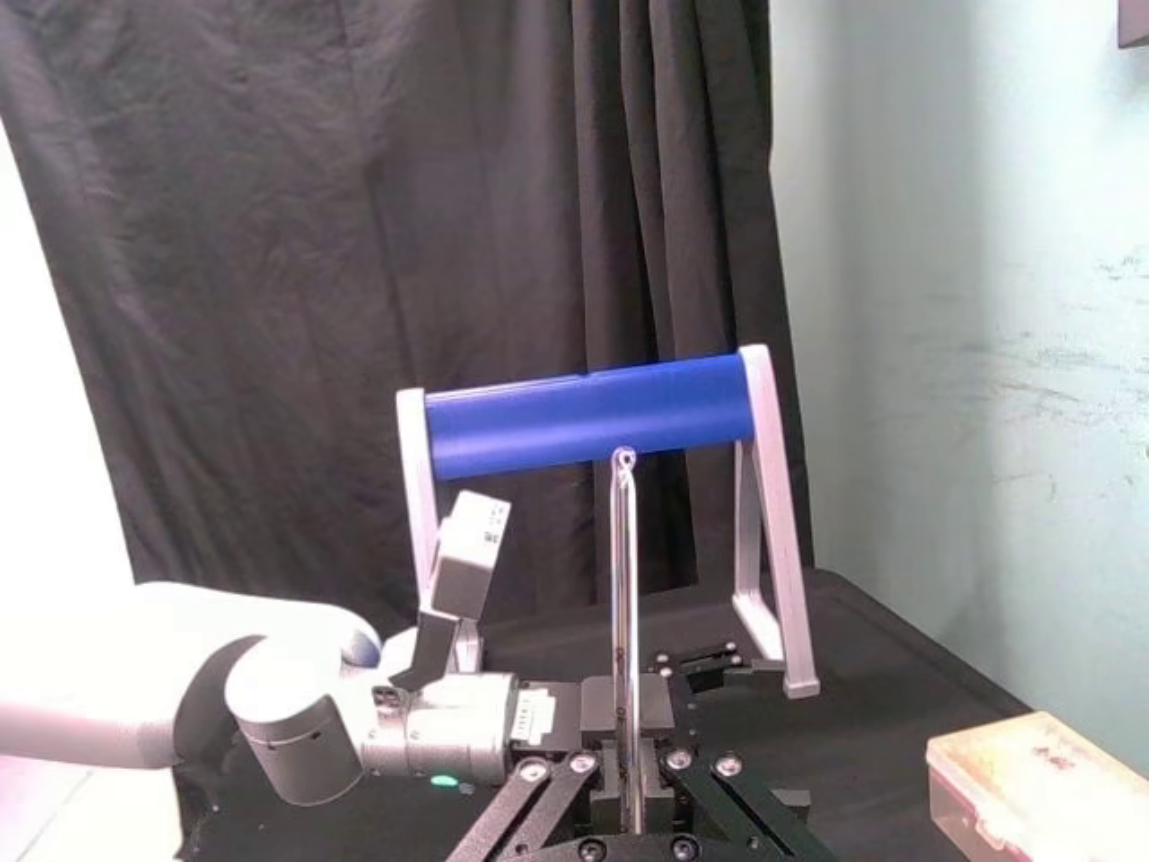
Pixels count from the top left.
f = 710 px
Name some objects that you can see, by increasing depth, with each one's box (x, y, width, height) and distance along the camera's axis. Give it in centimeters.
- clear plastic box: [926, 713, 223, 149], 37.6 cm
- black curtain: [0, 0, 810, 632], 125.7 cm

